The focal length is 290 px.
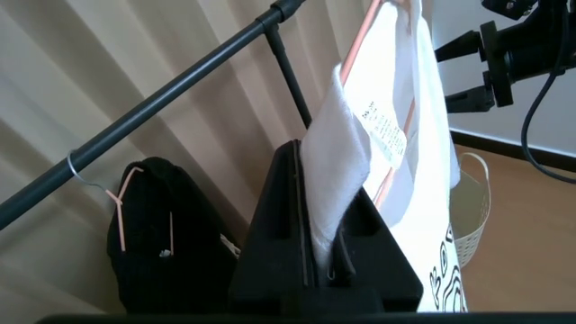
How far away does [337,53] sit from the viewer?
0.735 metres

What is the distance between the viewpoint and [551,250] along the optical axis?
3.522 ft

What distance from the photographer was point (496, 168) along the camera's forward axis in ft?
3.626

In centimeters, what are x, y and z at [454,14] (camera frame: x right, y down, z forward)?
(56.3, -48.9, 96.0)

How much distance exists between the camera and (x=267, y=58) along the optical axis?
606mm

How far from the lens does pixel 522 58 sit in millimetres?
306

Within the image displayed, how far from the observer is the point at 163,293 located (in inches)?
14.74

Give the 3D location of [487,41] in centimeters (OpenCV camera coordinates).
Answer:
(22.3, -13.3, 31.9)

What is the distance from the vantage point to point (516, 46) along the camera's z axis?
306mm

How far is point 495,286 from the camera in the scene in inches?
41.96

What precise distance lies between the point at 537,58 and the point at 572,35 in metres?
0.029

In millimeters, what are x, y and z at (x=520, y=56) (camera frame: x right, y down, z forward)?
(249, -112, 306)

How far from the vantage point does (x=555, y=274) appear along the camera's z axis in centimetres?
102.2
